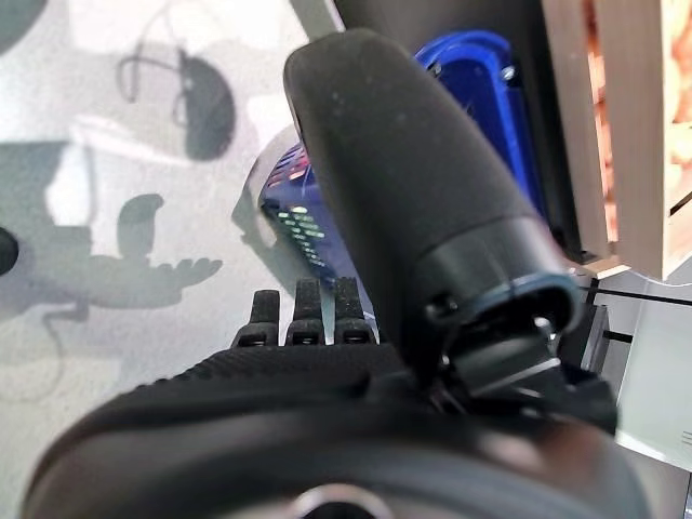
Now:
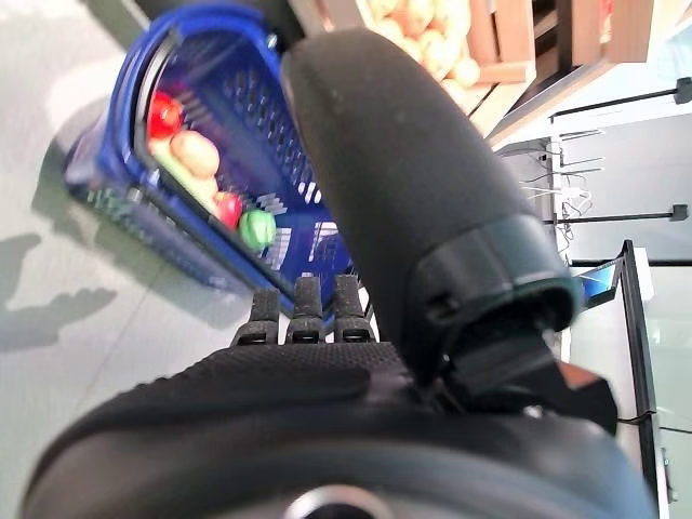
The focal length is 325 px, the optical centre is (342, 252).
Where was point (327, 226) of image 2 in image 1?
hidden
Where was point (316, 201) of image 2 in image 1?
hidden
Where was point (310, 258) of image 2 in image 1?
hidden
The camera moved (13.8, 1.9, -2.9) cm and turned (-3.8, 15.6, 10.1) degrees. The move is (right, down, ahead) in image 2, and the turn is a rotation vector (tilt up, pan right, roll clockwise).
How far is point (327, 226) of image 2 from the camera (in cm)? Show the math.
In image 1: hidden, so can't triangulate
Depth by eye: about 65.2 cm
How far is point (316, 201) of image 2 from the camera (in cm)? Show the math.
In image 1: hidden, so can't triangulate
Depth by eye: about 64.4 cm
